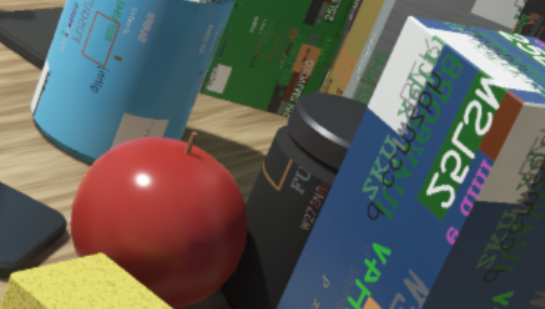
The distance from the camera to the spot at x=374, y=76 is 81.0 cm.
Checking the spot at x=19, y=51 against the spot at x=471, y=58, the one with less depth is the spot at x=471, y=58.
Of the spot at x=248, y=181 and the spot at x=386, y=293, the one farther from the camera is the spot at x=248, y=181.
